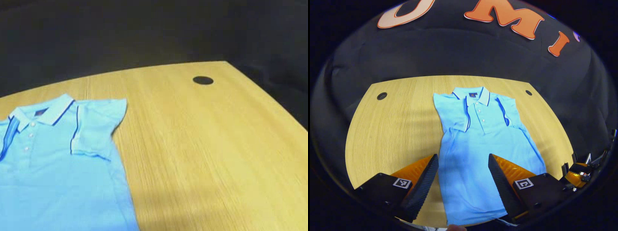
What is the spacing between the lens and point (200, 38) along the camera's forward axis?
0.68 m

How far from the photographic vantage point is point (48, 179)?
0.35 m

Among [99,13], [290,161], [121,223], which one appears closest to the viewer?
[121,223]

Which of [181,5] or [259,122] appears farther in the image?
[181,5]

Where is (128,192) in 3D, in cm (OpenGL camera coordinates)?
(-3.4, -12.3, -32.1)

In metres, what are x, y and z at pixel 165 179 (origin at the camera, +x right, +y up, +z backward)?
(0.018, -0.105, -0.343)

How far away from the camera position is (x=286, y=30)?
63.8cm

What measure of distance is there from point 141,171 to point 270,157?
224 millimetres

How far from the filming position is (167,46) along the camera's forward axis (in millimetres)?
681

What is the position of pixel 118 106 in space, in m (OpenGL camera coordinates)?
(-0.075, 0.023, -0.513)

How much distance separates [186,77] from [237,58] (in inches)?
9.38

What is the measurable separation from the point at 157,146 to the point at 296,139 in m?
0.28

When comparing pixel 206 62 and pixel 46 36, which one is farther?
pixel 206 62

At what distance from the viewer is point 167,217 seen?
0.28 meters

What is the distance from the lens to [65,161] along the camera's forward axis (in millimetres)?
383

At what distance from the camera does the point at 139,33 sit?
0.63m

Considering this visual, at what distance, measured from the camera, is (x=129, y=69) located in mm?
716

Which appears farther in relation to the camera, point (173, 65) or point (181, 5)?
point (173, 65)

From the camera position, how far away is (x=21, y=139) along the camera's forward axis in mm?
445

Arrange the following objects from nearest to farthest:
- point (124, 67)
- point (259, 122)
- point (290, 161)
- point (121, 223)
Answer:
point (121, 223), point (290, 161), point (259, 122), point (124, 67)

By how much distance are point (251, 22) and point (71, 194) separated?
70.7 centimetres

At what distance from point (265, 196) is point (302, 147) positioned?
0.16 meters

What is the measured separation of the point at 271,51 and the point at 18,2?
29.08 inches
